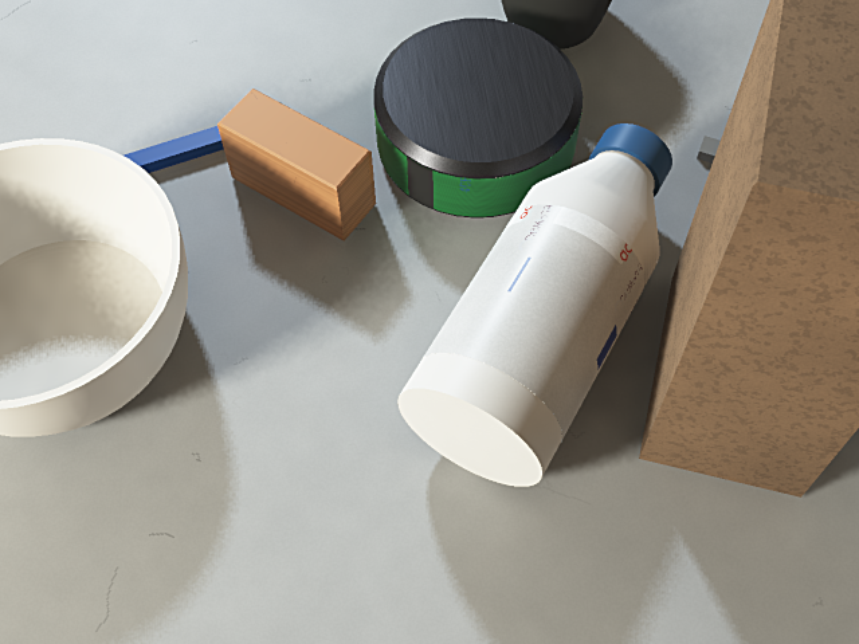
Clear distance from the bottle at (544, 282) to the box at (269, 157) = 6.1cm
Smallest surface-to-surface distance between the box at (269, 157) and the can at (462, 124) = 1.1cm
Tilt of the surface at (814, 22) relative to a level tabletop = 0°
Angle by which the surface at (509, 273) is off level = 27°
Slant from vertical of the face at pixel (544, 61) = 90°
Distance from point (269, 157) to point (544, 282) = 12.7cm
